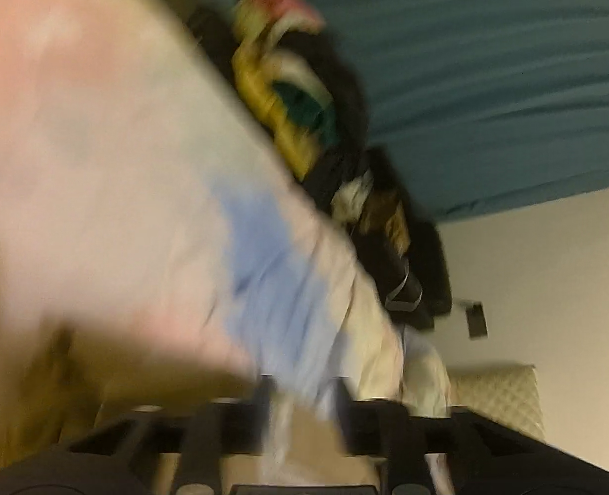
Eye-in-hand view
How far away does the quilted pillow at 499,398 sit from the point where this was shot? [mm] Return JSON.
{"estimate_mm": 1436}
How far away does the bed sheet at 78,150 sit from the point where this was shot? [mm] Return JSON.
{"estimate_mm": 292}
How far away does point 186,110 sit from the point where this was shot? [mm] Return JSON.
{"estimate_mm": 446}
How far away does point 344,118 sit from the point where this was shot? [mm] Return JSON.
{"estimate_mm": 1187}
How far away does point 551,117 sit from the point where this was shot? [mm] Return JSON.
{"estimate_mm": 1263}
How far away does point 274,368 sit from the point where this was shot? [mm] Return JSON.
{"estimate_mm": 483}
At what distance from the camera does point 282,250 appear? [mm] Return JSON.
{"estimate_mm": 571}
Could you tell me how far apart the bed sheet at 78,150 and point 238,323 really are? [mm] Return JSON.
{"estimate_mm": 274}
